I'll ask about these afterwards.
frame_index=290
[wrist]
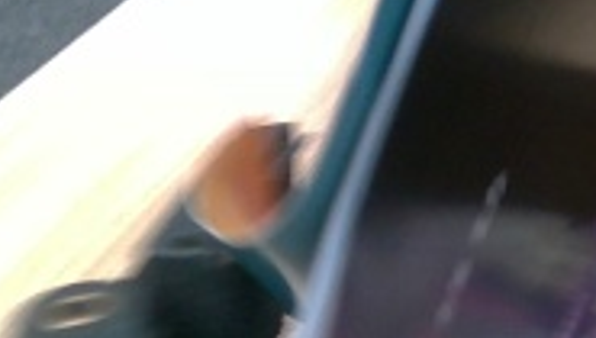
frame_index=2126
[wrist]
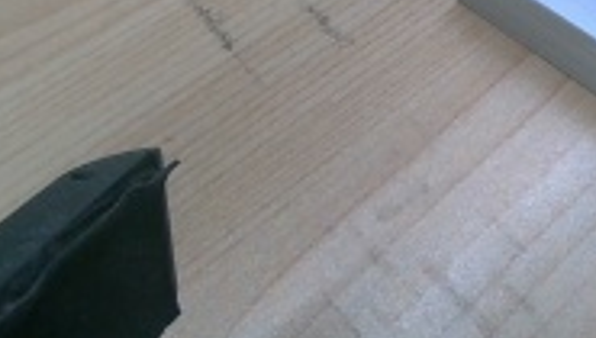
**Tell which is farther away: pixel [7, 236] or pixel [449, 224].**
Between pixel [7, 236] and pixel [449, 224], the one lying at greater depth is pixel [449, 224].

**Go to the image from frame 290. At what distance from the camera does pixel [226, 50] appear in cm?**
The range from the camera to pixel [226, 50] is 44.8 cm.

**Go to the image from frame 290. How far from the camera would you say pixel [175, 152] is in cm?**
Along the camera's viewing axis, pixel [175, 152] is 40.5 cm out.

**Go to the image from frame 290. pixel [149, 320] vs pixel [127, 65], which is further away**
From the camera's viewpoint, the farther of pixel [149, 320] and pixel [127, 65] is pixel [127, 65].

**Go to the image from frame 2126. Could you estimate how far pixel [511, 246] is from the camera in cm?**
Relative to the camera, pixel [511, 246] sits at a depth of 13.5 cm.

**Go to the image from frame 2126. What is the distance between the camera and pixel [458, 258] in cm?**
Measured from the camera, pixel [458, 258] is 13.6 cm away.

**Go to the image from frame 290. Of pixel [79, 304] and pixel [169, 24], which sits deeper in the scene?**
Given pixel [79, 304] and pixel [169, 24], the farther one from the lens is pixel [169, 24].

